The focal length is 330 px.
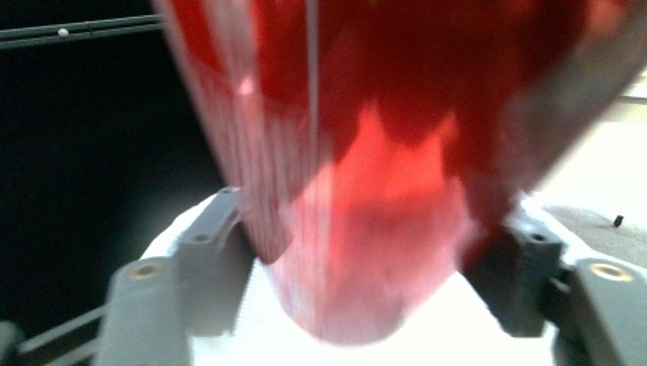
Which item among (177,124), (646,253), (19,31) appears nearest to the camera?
(19,31)

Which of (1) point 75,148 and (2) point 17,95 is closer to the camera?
(2) point 17,95

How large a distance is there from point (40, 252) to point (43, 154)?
0.276 m

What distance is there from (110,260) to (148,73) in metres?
0.593

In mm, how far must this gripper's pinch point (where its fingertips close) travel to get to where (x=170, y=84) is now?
1058

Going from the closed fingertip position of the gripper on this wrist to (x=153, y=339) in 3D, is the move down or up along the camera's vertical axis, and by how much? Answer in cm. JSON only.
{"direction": "down", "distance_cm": 1.7}

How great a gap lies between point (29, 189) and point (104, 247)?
264 millimetres

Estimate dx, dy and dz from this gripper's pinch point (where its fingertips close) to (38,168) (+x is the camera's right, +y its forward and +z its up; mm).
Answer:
(-742, 737, 43)

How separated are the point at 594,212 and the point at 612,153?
0.631 m

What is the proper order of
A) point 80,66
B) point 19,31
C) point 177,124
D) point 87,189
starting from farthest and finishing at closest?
point 177,124, point 87,189, point 80,66, point 19,31

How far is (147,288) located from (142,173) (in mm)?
1112

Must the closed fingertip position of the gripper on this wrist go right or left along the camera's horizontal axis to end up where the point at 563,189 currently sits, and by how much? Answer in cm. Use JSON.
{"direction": "right", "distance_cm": 100.1}

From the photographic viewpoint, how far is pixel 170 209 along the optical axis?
1.136 meters

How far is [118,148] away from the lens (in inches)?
37.93

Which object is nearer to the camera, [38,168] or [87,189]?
[38,168]

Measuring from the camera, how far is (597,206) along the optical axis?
130.7 centimetres

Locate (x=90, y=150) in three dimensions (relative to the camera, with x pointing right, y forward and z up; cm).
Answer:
(-64.6, 91.6, 9.0)

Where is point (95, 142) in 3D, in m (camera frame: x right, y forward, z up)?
(-0.635, 0.919, 0.112)

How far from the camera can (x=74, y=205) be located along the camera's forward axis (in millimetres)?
928

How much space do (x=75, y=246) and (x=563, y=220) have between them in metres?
2.053

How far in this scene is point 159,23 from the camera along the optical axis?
3.084 feet

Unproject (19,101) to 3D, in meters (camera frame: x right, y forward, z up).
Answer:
(-0.724, 0.785, 0.193)

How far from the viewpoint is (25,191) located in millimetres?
844

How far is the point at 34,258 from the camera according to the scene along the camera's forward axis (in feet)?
2.956

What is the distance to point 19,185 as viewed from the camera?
0.833m

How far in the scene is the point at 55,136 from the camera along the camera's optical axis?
2.796ft

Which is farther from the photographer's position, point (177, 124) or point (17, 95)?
point (177, 124)
